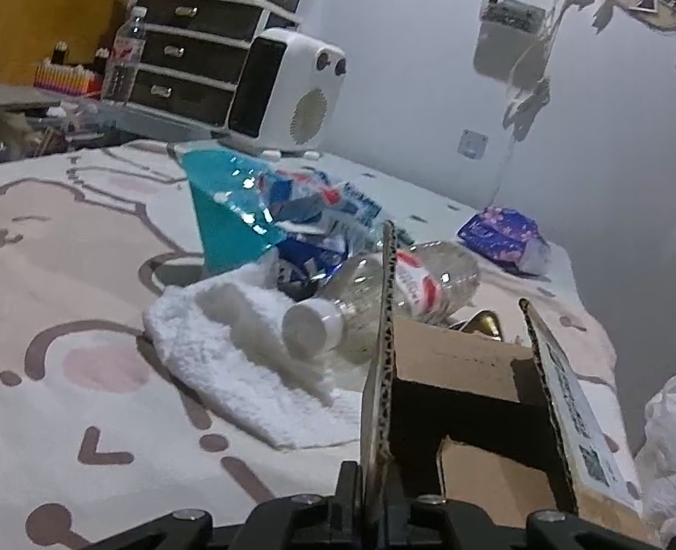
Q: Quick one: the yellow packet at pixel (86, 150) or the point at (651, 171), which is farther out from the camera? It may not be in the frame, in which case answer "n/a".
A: n/a
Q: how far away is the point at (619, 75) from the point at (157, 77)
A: Roughly 98.0 cm.
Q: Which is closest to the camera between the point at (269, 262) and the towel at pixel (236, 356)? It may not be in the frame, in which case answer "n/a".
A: The towel at pixel (236, 356).
